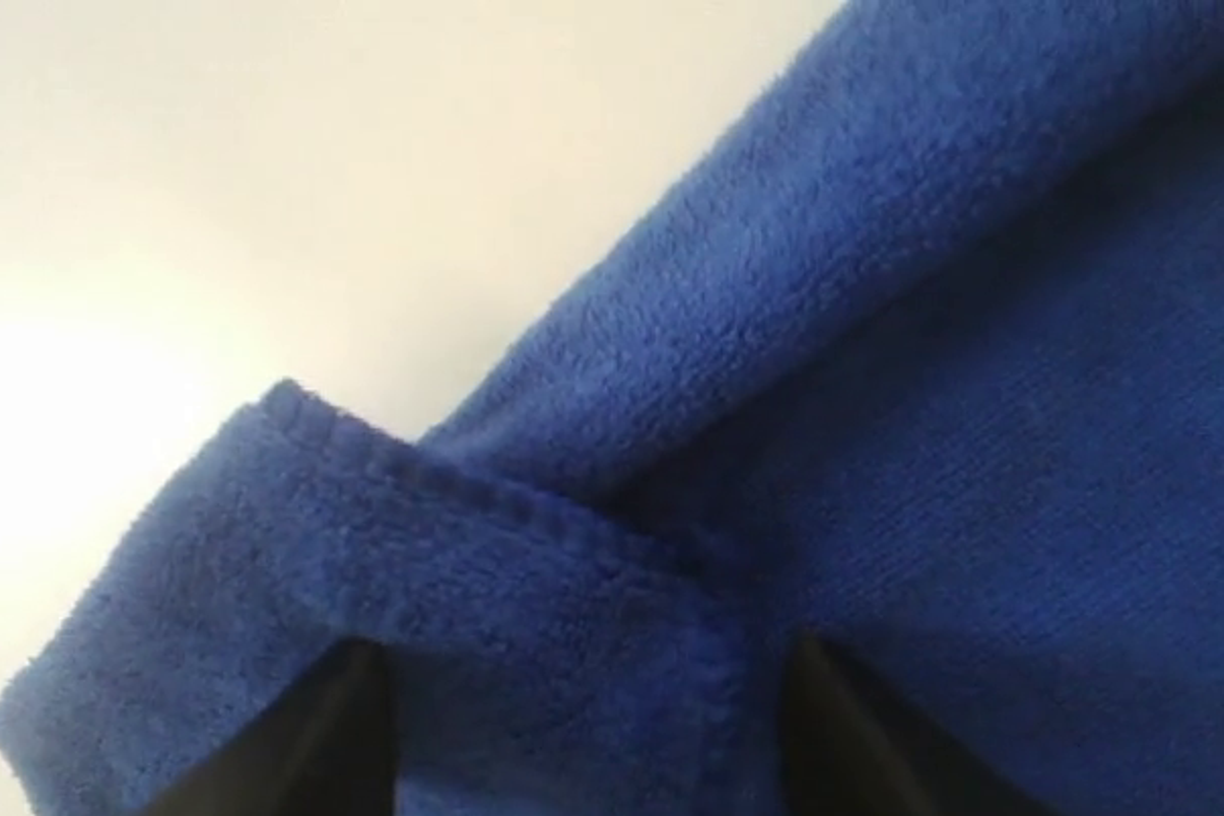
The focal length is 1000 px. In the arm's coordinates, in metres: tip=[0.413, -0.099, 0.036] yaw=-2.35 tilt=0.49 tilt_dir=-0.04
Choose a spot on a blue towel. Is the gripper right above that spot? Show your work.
Blue towel: at (884, 394)
Going straight down, the gripper lands at: (584, 708)
Offset right in the image ~ 0.033 m
Offset up in the image ~ 0.037 m
Image right, in the arm's axes = (cos(yaw), sin(yaw)) = (cos(-2.35), sin(-2.35)) = (-0.703, -0.711)
Image up, in the arm's axes = (-sin(yaw), cos(yaw)) = (0.711, -0.703)
Move = offset right * image right + offset up * image up = 0.033 * (-0.703, -0.711) + 0.037 * (0.711, -0.703) = (0.003, -0.049) m
Target = tip + move = (0.413, -0.099) + (0.003, -0.049) = (0.416, -0.148) m
Length of the move = sqrt(0.003**2 + (-0.049)**2) = 0.049 m
Lined up (within 0.02 m)? 0.049 >= 0.02, so no
